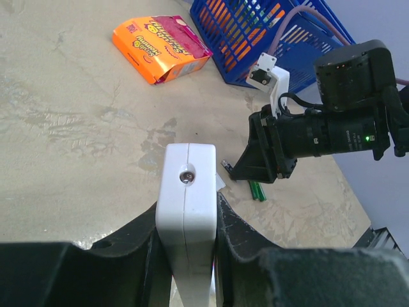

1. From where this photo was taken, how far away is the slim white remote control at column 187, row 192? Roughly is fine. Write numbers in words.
Eight centimetres.
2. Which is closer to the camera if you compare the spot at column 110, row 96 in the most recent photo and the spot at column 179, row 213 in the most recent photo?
The spot at column 179, row 213 in the most recent photo.
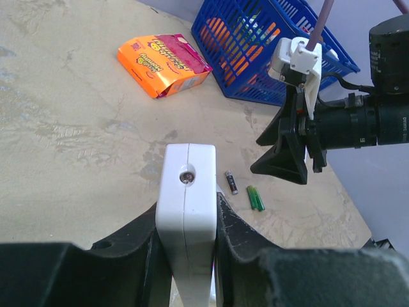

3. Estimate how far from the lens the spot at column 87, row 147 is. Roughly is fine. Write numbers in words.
Thirty centimetres.
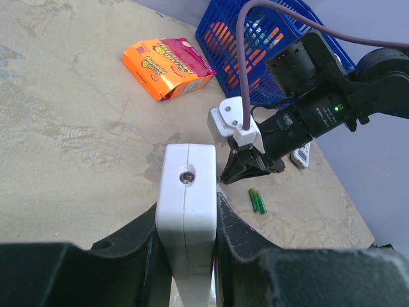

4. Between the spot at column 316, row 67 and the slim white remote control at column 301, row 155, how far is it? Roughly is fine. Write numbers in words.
Thirty-six centimetres.
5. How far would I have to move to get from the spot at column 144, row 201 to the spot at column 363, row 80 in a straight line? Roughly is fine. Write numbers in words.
Twenty-nine centimetres.
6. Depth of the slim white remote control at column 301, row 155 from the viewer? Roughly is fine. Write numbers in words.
Sixty-one centimetres.
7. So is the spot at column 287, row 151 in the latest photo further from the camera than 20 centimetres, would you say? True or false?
True.
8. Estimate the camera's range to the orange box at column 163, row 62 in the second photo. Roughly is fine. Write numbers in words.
Forty-two centimetres.
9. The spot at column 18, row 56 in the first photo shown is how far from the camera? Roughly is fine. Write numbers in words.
Twenty-nine centimetres.
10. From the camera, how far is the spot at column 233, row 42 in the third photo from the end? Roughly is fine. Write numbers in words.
Fifty-two centimetres.
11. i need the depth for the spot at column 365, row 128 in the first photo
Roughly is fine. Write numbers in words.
Twenty-eight centimetres.
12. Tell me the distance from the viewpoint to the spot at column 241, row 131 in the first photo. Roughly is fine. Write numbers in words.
Fifty centimetres.
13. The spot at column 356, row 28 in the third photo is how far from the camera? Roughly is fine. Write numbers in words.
Seventy-two centimetres.
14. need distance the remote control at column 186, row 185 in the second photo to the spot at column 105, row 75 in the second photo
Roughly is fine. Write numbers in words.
Thirty-seven centimetres.
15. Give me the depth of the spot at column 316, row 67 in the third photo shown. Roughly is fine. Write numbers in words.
Twenty-nine centimetres.
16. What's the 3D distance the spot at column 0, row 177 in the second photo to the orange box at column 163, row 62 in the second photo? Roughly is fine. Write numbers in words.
Twenty-nine centimetres.
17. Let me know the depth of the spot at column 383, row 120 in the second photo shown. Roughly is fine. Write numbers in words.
Twenty-four centimetres.
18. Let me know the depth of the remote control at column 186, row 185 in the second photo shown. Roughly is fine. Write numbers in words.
Eight centimetres.
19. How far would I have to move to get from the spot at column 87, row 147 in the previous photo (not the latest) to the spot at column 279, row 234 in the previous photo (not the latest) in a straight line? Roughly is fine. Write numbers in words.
Thirty-four centimetres.
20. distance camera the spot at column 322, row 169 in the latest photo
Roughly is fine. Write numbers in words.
Seventy-one centimetres.
